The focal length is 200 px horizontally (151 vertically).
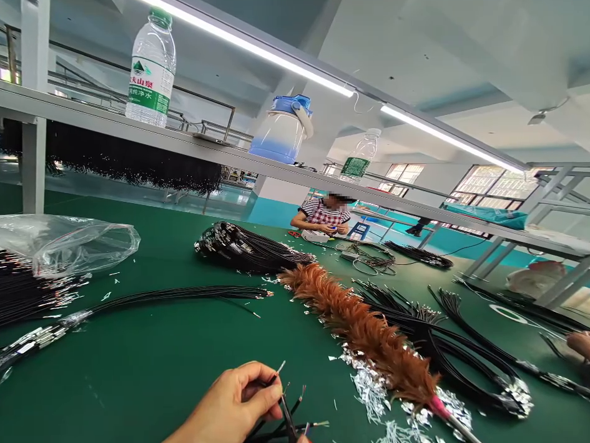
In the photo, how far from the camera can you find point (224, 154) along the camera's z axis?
1.202 ft

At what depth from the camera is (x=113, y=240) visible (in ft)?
1.856

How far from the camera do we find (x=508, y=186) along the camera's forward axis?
785.0cm

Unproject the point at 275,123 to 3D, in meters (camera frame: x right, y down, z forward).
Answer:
(-0.048, -0.300, 0.445)

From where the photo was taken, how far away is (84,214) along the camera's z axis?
843 mm

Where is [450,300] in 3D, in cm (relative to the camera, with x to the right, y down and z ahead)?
(69.6, 47.2, 96.0)

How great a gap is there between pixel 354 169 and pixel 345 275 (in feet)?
2.003

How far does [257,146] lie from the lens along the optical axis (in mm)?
444

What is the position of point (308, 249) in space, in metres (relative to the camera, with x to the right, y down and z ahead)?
(0.064, 0.197, 1.065)

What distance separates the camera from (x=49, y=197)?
72.7 cm

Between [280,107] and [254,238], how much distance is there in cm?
57.8

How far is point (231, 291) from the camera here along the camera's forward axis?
0.502 meters

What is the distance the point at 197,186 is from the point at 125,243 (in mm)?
1440

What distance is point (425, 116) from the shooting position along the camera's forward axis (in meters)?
1.025

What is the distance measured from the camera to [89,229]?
1.478 ft

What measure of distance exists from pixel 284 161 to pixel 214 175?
62.93 inches

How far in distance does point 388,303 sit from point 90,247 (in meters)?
0.969
